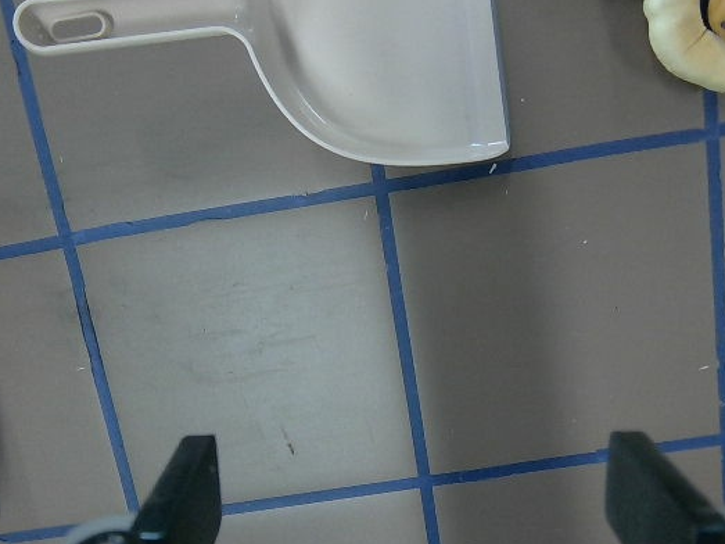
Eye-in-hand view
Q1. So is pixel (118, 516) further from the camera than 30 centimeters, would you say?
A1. Yes.

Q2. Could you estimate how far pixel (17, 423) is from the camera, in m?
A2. 0.517 meters.

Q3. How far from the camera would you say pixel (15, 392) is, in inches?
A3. 20.2 inches.

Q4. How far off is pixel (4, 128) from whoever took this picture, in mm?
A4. 473 millimeters.

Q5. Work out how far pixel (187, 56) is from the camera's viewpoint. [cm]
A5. 46.1 centimeters.

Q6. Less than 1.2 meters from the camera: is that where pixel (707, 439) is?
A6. Yes.

